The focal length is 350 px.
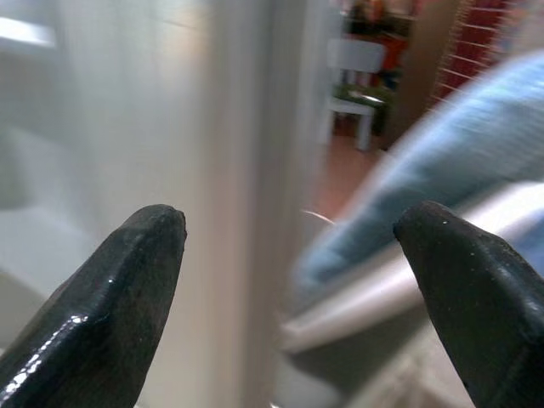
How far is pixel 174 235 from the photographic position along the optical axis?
0.297 ft

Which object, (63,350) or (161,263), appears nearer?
(63,350)

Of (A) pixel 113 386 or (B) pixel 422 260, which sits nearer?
(A) pixel 113 386

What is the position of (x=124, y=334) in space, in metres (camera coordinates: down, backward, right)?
(0.025, -0.063, -0.027)

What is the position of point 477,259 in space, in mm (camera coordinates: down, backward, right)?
(12, -69, 41)

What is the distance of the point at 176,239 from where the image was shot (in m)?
0.092

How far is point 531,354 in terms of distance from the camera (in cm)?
5.8

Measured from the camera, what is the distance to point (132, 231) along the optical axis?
0.077m

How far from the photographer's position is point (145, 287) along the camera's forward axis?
2.80 inches

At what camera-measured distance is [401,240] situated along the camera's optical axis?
0.104m

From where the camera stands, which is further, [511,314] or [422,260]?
[422,260]

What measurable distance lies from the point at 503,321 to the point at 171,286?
74mm

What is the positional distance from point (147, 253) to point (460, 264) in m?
0.067

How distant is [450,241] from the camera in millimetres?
78

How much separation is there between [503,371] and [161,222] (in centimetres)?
7.6

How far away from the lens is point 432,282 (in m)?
0.085

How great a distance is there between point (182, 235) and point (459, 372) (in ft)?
0.252

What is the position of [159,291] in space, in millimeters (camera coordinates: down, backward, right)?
(21, -80, -26)

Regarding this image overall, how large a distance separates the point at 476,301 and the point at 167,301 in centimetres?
7.0

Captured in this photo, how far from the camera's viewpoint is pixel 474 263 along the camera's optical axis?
69 mm
